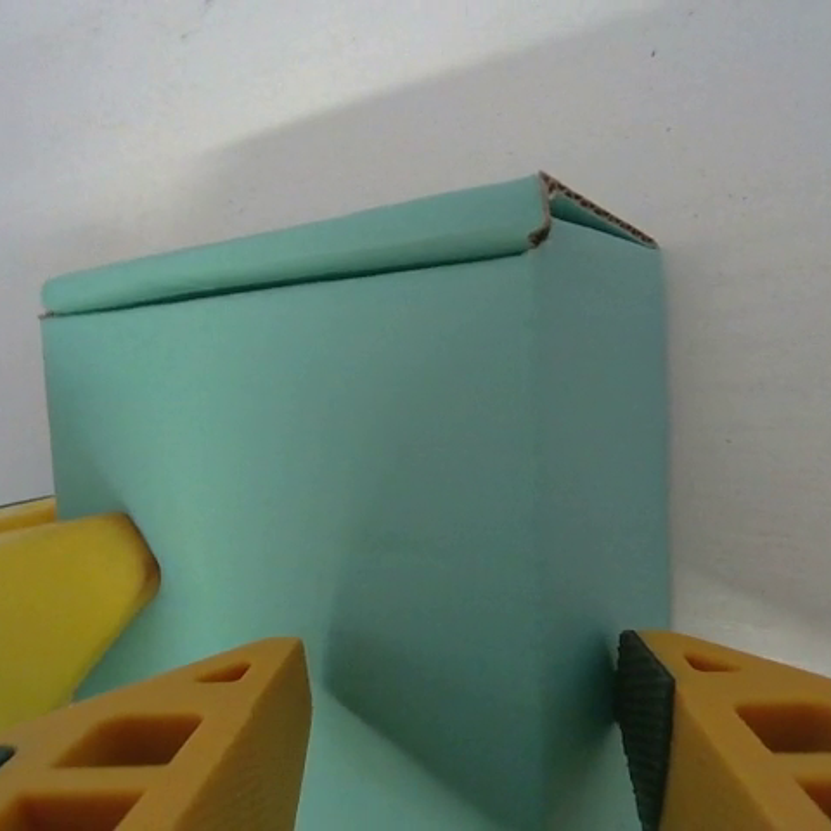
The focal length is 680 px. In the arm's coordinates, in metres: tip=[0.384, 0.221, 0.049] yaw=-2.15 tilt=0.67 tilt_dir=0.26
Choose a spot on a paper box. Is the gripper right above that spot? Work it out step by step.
Paper box: at (362, 485)
Going straight down, the gripper lands at: (476, 671)
Error right in the picture ≈ -0.009 m
Error up in the picture ≈ 0.027 m
Picture right, in the arm's axes = (cos(yaw), sin(yaw)) = (cos(-2.15), sin(-2.15)) = (-0.547, -0.837)
Picture up, in the arm's axes = (-sin(yaw), cos(yaw)) = (0.837, -0.547)
Move = error right · picture right + error up · picture up = -0.009 · (-0.547, -0.837) + 0.027 · (0.837, -0.547) = (0.028, -0.007) m
Target = tip + move = (0.384, 0.221) + (0.028, -0.007) = (0.412, 0.214) m
Length of the move = √(0.028² + (-0.007)²) = 0.029 m
Lined up (within 0.02 m)? 0.029 ≥ 0.02, so no
